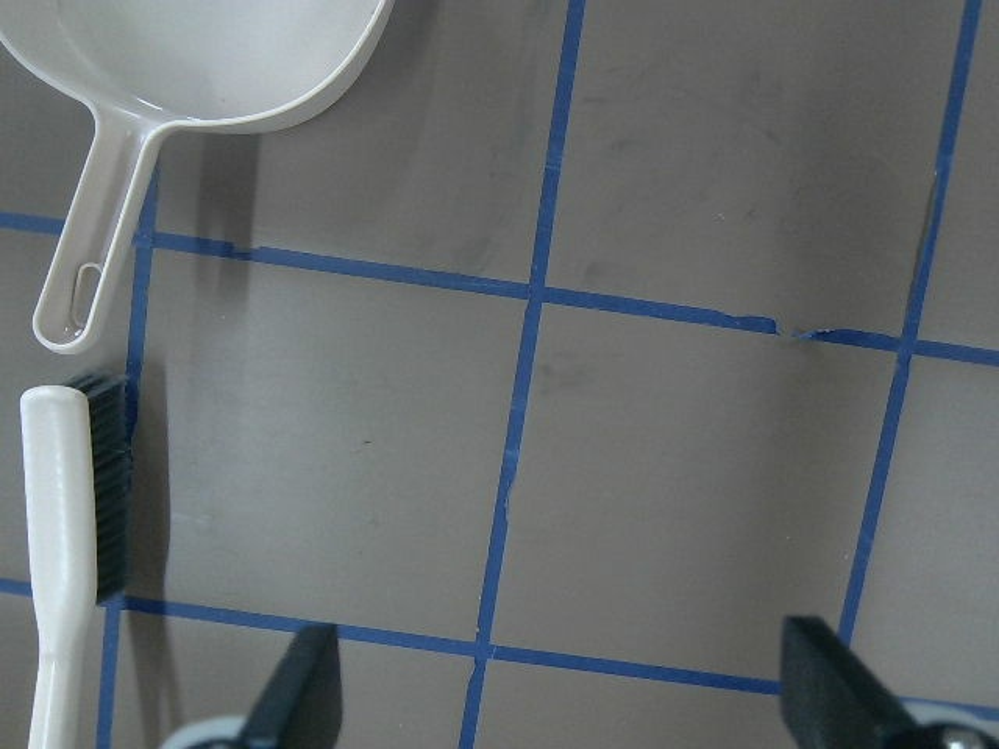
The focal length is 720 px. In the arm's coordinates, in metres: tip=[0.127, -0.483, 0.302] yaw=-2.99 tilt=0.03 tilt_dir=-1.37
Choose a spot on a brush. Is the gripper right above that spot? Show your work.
Brush: at (74, 436)
Spot straight below the gripper: (524, 436)
Gap right in the picture ≈ -0.255 m
Gap up in the picture ≈ 0.012 m
Picture right, in the arm's axes = (cos(yaw), sin(yaw)) = (cos(-2.99), sin(-2.99)) = (-0.989, -0.151)
Picture up, in the arm's axes = (-sin(yaw), cos(yaw)) = (0.151, -0.989)
Move = gap right * picture right + gap up * picture up = -0.255 * (-0.989, -0.151) + 0.012 * (0.151, -0.989) = (0.254, 0.027) m
Target = tip + move = (0.127, -0.483) + (0.254, 0.027) = (0.381, -0.456) m
Distance to move = sqrt(0.254^2 + 0.027^2) = 0.255 m
Lined up (within 0.02 m)? 0.255 >= 0.02, so no
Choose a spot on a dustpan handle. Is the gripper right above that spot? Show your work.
Dustpan handle: at (74, 305)
Spot straight below the gripper: (524, 436)
Gap right in the picture ≈ -0.259 m
Gap up in the picture ≈ 0.086 m
Picture right, in the arm's axes = (cos(yaw), sin(yaw)) = (cos(-2.99), sin(-2.99)) = (-0.989, -0.151)
Picture up, in the arm's axes = (-sin(yaw), cos(yaw)) = (0.151, -0.989)
Move = gap right * picture right + gap up * picture up = -0.259 * (-0.989, -0.151) + 0.086 * (0.151, -0.989) = (0.269, -0.046) m
Target = tip + move = (0.127, -0.483) + (0.269, -0.046) = (0.396, -0.529) m
Distance to move = sqrt(0.269^2 + (-0.046)^2) = 0.273 m
Lined up (within 0.02 m)? 0.273 >= 0.02, so no
